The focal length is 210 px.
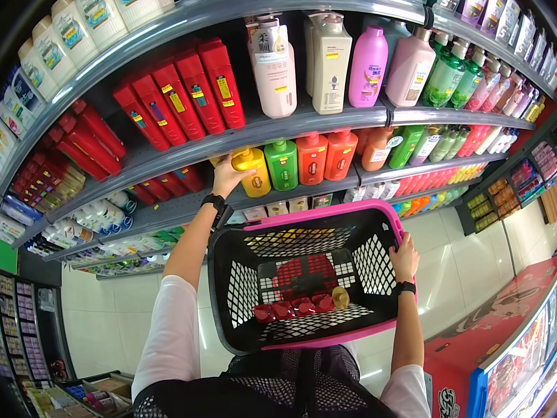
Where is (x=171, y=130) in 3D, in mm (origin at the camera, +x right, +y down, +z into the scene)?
(-229, -167, 391)

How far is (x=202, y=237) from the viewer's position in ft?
1.377

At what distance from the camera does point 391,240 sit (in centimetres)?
57.9

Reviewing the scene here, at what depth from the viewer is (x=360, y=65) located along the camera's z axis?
1.232 ft

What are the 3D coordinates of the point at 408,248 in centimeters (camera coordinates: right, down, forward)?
(35.2, 10.5, 49.3)

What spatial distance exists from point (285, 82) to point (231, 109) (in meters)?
0.118

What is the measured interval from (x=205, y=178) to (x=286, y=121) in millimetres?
463

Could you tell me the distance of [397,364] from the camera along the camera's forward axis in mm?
294

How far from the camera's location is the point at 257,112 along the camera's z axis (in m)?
0.429

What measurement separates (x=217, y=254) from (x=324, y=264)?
552 mm

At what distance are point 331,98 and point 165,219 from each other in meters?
0.732

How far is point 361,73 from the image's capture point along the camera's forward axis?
38.7 centimetres

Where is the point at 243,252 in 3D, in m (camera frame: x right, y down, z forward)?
(-0.123, 0.151, 0.726)

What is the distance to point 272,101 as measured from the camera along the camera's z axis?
14.99 inches

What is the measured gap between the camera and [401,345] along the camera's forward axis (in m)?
0.324

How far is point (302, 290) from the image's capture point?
0.902 meters

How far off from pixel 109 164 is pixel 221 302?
1.590ft
